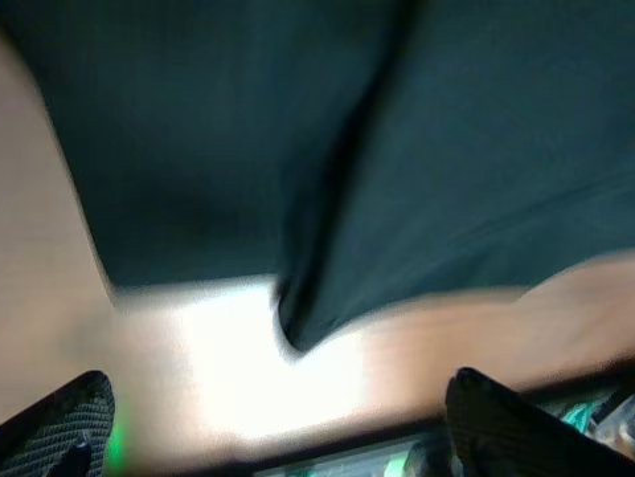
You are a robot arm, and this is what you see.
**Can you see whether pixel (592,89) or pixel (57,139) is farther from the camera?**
pixel (592,89)

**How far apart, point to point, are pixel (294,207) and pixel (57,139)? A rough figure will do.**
8 cm

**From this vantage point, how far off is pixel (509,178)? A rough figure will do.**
18 cm

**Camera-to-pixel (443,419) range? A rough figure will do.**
35 cm

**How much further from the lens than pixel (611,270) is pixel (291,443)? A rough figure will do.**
5 cm

